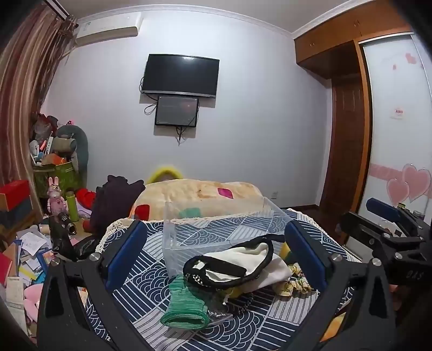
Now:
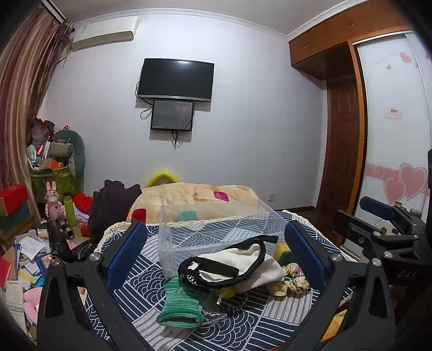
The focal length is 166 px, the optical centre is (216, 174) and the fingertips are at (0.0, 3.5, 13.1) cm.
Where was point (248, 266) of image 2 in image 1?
[255, 265]
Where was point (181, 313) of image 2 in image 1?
[186, 314]
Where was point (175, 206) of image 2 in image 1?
[178, 202]
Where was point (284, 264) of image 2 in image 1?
[289, 263]
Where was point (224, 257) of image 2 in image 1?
[230, 257]
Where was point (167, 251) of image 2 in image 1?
[171, 250]
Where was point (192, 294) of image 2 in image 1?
[197, 294]
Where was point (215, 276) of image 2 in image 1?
[222, 275]
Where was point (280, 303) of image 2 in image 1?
[285, 304]
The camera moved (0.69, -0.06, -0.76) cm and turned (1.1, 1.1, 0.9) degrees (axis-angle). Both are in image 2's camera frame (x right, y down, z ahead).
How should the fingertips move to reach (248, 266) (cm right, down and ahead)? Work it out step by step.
In image 1: (255, 265)
Lens distortion: too large to triangulate
Estimated depth ≈ 19.4 cm
Right of the camera ≈ 4.2 cm
Down from the camera ≈ 12.2 cm
Offset = (right, down, depth) − fingertips = (4.2, 12.2, 19.4) − (0.0, 3.5, 13.1) = (4.2, 8.7, 6.3) cm
Between the fingers? no
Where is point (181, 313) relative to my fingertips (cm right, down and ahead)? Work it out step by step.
In image 1: (186, 314)
Lens distortion: too large to triangulate
Estimated depth ≈ 14.1 cm
Right of the camera ≈ -4.1 cm
Down from the camera ≈ 16.4 cm
Offset = (right, down, depth) − fingertips = (-4.1, 16.4, 14.1) − (0.0, 3.5, 13.1) = (-4.1, 12.9, 1.0) cm
Between the fingers? no
